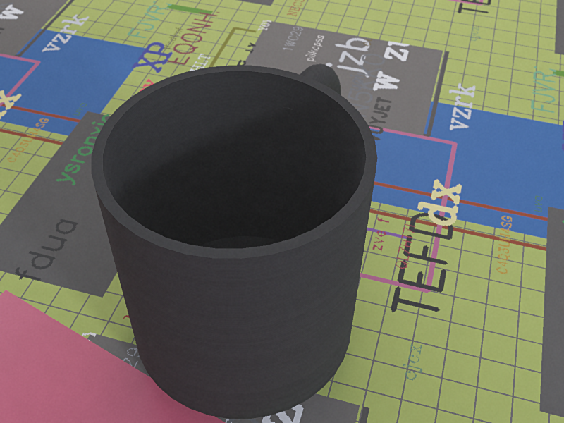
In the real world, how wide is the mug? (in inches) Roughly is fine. 3
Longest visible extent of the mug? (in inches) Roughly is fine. 4
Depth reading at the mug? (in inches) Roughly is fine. 10
